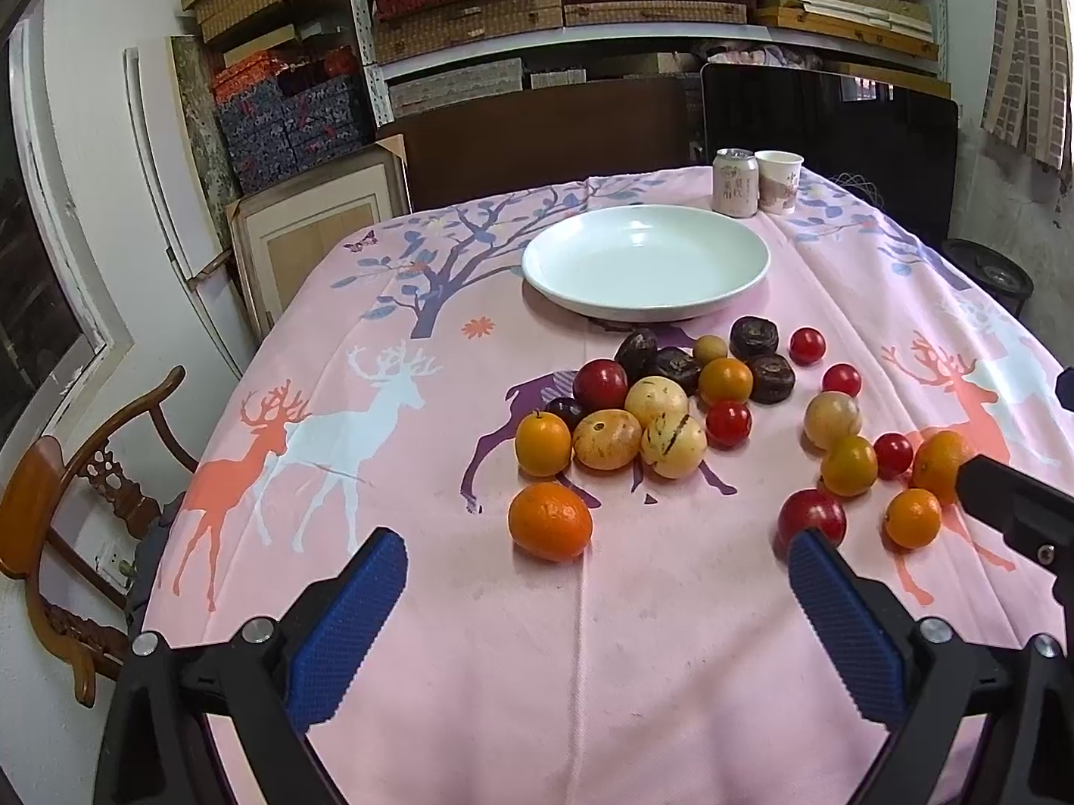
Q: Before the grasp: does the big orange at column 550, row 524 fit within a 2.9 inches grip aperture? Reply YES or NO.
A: YES
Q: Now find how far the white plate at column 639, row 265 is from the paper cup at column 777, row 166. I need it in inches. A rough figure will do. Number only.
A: 11
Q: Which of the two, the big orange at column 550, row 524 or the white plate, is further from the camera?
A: white plate
